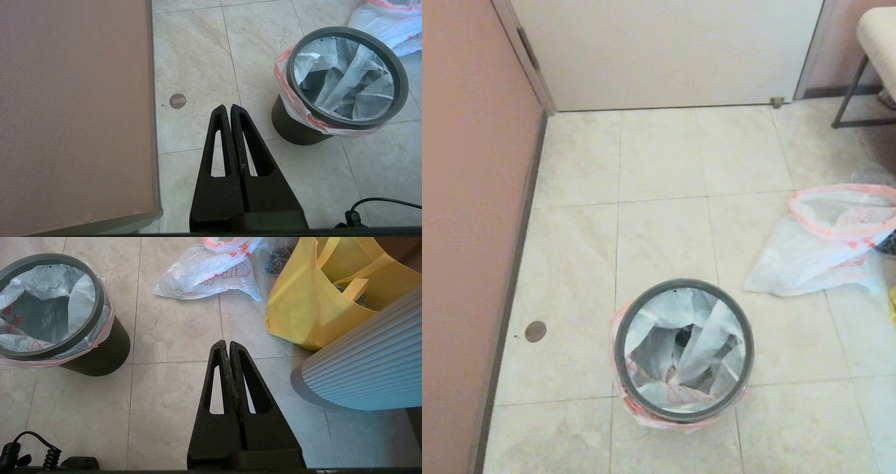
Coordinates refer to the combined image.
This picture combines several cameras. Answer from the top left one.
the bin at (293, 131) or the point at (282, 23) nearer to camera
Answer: The bin at (293, 131).
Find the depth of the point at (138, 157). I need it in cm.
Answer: Somewhere near 53.7 cm.
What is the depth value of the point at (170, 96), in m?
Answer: About 0.775 m.
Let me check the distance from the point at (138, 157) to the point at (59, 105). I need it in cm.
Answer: I get 28.7 cm.
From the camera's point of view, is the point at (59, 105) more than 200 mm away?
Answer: yes
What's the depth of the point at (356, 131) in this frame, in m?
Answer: Around 0.436 m.
